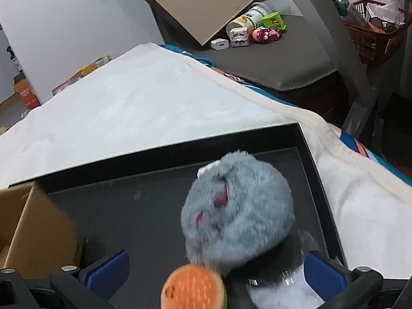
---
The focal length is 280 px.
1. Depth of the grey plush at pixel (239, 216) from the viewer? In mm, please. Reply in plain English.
The camera's distance to the grey plush at pixel (239, 216) comes out to 191 mm.
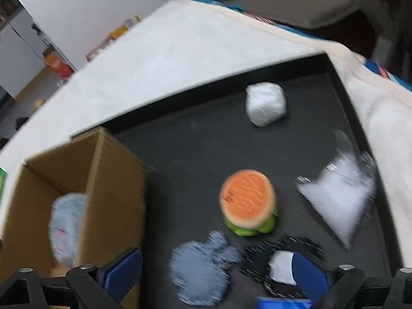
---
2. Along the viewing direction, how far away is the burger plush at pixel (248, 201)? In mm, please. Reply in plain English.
Along the camera's viewing axis, the burger plush at pixel (248, 201) is 252 mm out.
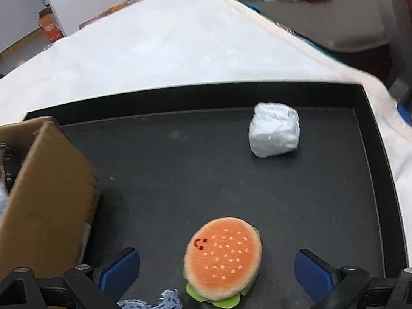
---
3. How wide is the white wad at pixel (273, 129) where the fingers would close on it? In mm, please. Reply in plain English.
The estimated width of the white wad at pixel (273, 129) is 45 mm.
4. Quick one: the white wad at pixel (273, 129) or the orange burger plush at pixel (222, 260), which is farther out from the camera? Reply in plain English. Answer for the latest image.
Seen from the camera, of the orange burger plush at pixel (222, 260) and the white wad at pixel (273, 129) the further one is the white wad.
